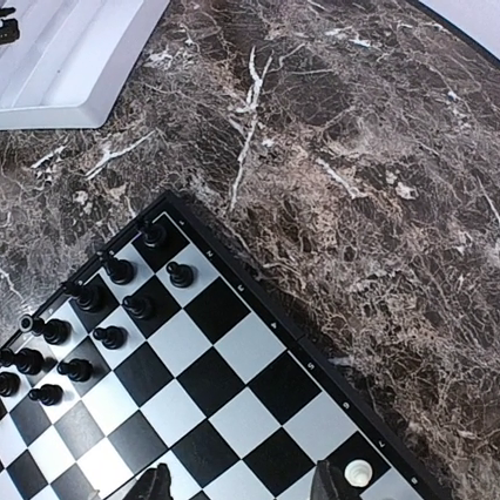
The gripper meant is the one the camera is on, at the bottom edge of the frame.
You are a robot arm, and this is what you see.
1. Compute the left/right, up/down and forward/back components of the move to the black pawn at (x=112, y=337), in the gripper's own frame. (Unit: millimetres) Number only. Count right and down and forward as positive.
-84, 53, 149
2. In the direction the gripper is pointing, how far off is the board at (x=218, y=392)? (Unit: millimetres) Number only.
123
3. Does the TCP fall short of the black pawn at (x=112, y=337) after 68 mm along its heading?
yes
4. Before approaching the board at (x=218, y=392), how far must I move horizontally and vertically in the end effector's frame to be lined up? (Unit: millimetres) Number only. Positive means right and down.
-14, 75
